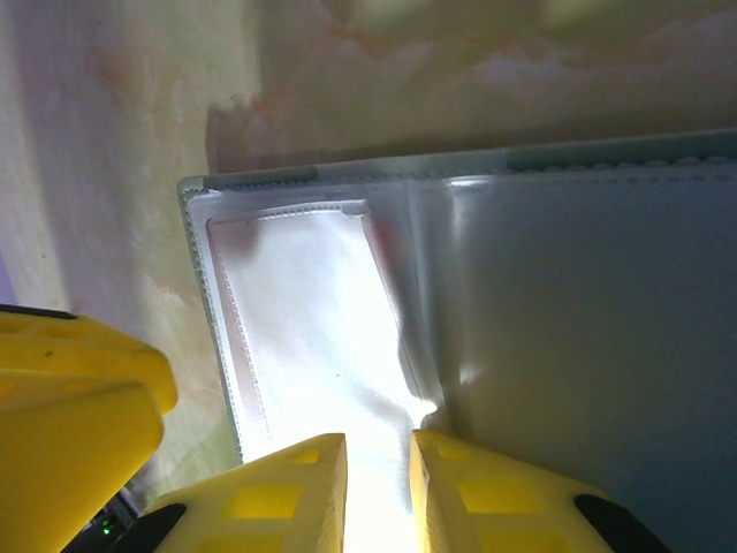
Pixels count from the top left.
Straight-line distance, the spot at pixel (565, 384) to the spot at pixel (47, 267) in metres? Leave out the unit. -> 0.360
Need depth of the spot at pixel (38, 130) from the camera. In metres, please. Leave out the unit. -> 0.240
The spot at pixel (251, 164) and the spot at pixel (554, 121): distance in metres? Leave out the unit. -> 0.078
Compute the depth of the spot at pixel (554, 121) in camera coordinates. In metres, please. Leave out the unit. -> 0.064
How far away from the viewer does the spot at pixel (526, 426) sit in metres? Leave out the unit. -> 0.077
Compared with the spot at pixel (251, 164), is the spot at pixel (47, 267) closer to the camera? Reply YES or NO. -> NO
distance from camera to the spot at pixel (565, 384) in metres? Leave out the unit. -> 0.070
